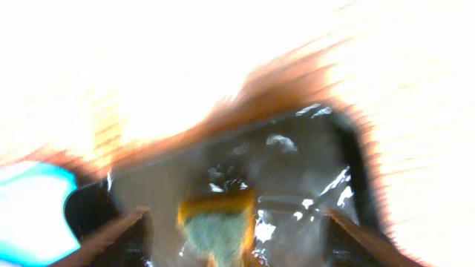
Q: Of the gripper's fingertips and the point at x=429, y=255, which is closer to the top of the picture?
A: The gripper's fingertips.
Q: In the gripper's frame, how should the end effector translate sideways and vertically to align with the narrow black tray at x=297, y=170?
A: Right by 4.4 centimeters, down by 2.5 centimeters.
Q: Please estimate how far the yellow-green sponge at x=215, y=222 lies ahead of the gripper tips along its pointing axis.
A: About 4.6 centimeters.
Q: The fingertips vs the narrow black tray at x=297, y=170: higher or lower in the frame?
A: Lower.
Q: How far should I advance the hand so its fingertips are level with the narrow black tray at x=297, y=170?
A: About 7.4 centimeters.
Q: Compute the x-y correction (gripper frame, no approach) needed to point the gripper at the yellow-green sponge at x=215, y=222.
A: Left by 1.3 centimeters, down by 4.7 centimeters.
